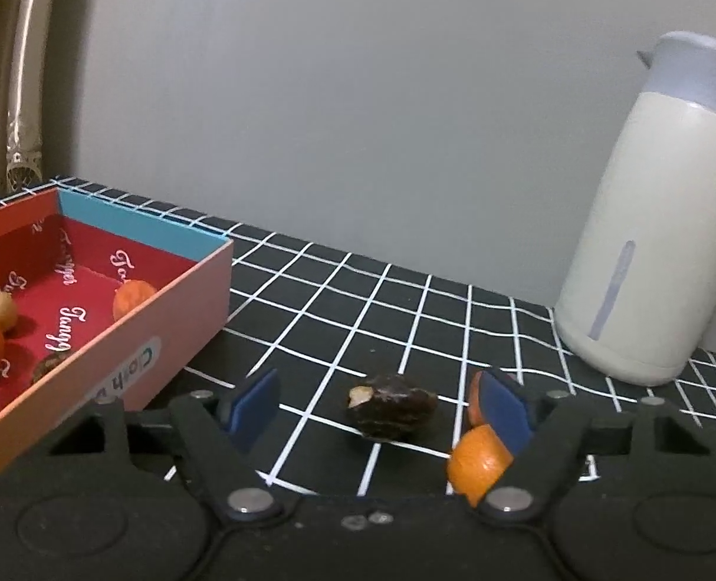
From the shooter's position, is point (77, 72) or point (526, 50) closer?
point (526, 50)

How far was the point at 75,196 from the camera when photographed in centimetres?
26.5

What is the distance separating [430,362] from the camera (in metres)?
0.28

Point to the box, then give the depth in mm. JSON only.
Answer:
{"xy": [155, 342], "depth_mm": 188}

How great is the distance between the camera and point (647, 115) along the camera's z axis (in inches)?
9.35

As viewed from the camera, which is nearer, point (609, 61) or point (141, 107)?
point (609, 61)

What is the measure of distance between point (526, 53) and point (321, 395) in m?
0.33

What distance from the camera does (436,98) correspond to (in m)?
0.37

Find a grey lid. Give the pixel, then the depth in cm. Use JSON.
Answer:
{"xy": [702, 78], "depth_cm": 19.8}

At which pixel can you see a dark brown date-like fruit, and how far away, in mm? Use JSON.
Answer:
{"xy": [391, 405], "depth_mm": 192}

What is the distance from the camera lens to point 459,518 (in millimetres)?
54

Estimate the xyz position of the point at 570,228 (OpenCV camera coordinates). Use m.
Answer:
(0.200, -0.057, 0.377)

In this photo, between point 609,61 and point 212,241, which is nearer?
point 212,241

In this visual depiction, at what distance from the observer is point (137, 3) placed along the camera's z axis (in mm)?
416

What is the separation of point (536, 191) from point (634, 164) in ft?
0.43

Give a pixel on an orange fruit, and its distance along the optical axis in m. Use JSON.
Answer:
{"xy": [477, 463], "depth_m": 0.165}

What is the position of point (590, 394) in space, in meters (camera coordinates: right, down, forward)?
(0.156, 0.072, 0.261)

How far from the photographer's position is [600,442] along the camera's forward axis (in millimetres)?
77

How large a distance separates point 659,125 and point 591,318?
14.7cm

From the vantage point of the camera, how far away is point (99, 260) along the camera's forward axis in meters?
0.28

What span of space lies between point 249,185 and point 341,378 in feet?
0.95
